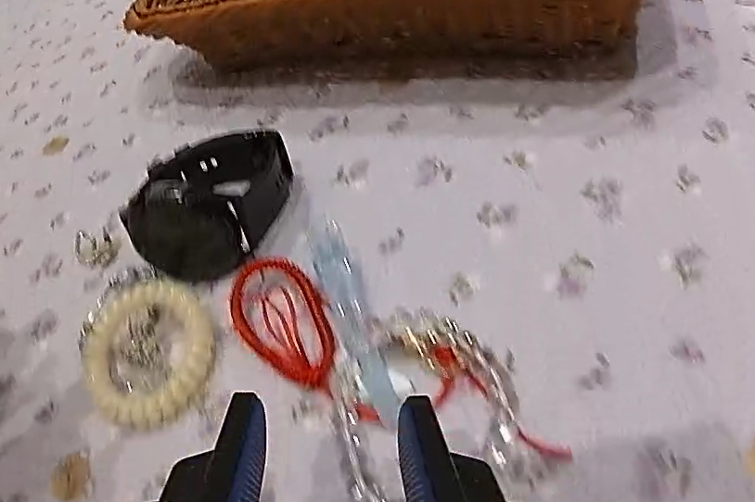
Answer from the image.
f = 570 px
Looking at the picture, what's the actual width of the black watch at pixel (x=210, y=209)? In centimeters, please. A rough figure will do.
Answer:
7 cm
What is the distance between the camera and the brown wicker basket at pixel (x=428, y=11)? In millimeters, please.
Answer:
232 mm
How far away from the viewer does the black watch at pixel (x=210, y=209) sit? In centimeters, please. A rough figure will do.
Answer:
20 cm
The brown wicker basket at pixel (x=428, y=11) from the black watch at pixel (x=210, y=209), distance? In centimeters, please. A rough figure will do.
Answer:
13 cm
